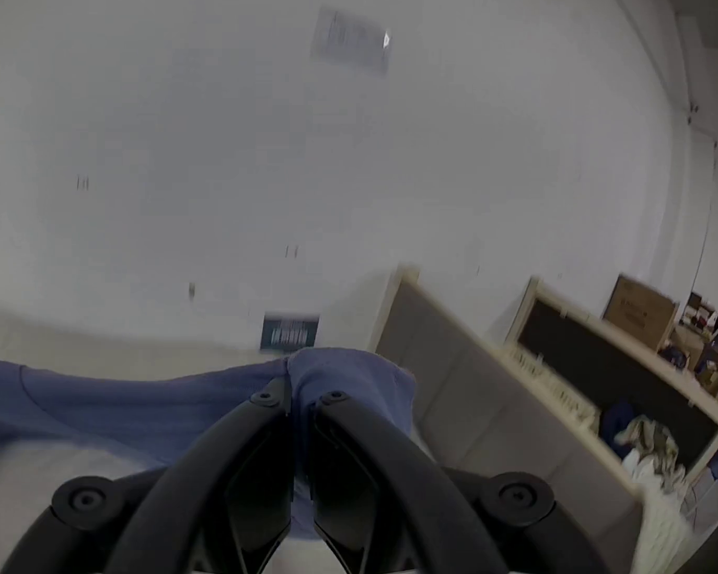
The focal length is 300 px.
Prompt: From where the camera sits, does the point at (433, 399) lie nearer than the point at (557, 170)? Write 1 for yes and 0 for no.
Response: 1

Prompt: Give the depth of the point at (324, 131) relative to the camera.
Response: 69.6 cm

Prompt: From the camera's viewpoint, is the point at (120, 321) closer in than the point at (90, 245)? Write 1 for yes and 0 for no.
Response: 0

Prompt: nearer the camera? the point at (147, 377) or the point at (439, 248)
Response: the point at (147, 377)

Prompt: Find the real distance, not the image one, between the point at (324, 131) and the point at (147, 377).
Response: 79.2 cm

